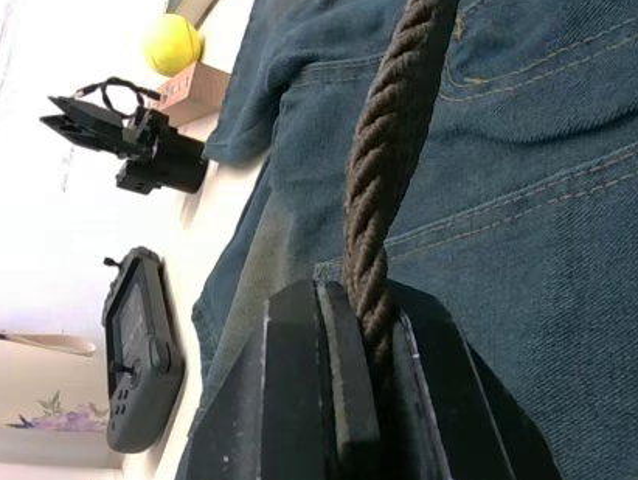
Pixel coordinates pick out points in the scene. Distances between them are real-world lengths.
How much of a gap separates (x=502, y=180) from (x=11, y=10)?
25.56 inches

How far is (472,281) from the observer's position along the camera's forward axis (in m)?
0.197

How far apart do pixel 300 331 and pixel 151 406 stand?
1.402 ft

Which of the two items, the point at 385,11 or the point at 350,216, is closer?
the point at 350,216

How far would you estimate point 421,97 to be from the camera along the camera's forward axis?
0.094 meters

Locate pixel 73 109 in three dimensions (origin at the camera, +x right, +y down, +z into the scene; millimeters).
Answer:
(-192, -102, 478)

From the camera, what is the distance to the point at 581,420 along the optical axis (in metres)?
0.143

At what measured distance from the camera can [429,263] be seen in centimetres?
22.0

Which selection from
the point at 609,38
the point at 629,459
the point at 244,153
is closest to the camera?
the point at 629,459

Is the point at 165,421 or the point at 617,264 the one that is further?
the point at 165,421

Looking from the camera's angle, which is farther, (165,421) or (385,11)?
(165,421)

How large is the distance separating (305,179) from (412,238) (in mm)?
97

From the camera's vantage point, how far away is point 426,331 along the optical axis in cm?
6.9

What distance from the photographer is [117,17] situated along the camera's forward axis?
0.714m

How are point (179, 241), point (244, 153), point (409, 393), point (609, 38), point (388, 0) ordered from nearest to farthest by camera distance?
point (409, 393) → point (609, 38) → point (388, 0) → point (244, 153) → point (179, 241)

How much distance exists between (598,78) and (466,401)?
0.141 m

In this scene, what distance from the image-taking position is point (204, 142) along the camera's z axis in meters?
0.548

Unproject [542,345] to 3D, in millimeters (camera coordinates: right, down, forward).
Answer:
(61, 29, 163)

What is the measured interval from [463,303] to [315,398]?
14.6 cm

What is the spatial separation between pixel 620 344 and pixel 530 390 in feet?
0.101

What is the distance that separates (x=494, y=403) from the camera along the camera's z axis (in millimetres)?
62

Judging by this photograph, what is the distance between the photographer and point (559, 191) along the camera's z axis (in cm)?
17.5

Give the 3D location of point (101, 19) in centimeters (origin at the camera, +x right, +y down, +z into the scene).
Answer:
(-24.9, -25.2, 70.5)
